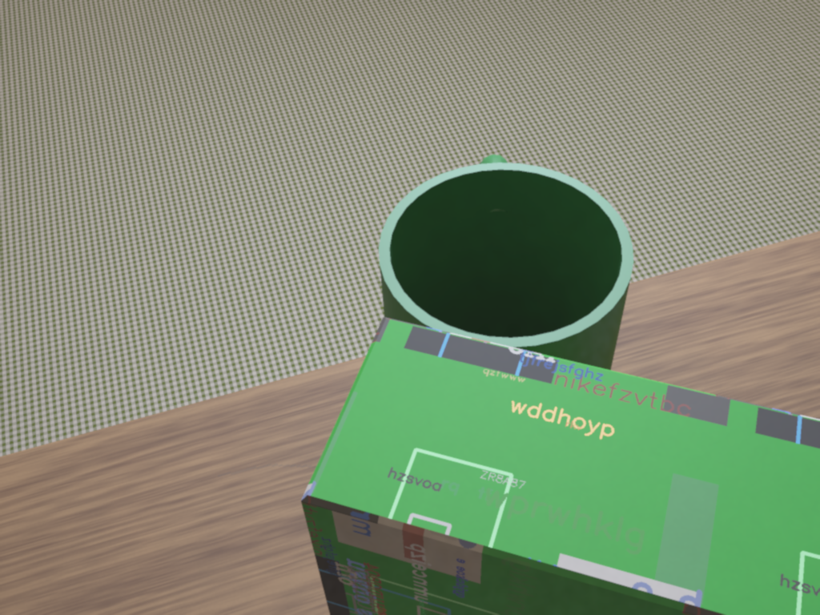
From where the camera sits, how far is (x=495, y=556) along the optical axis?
0.423 feet

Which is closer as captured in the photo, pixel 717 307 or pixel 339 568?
pixel 339 568

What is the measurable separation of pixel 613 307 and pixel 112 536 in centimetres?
18.9

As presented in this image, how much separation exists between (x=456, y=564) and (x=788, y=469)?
0.050 metres

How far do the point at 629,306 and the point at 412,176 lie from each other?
1.078m

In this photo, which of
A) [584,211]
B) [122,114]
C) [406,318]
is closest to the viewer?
[406,318]

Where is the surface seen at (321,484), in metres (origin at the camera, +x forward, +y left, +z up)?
(0.136, 0.013, -0.026)

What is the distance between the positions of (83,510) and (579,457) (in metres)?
0.239

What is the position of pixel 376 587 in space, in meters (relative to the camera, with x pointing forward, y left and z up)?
(0.151, 0.005, -0.045)

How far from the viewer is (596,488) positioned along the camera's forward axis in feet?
0.441

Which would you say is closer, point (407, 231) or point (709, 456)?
point (709, 456)

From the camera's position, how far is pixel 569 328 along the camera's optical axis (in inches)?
9.36

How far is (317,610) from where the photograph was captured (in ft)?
0.987

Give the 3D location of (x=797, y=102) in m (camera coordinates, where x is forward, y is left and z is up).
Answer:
(1.515, -0.625, 0.331)

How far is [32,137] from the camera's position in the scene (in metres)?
1.526

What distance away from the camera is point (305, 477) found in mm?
332

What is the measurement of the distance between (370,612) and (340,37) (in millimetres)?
1612

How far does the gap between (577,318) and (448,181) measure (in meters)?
0.067

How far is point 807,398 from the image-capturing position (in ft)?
1.135

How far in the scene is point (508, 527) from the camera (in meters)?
0.131

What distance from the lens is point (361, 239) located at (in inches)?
53.19

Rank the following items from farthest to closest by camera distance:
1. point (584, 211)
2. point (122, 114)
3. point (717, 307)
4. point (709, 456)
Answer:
point (122, 114) > point (717, 307) > point (584, 211) > point (709, 456)

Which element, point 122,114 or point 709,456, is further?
point 122,114
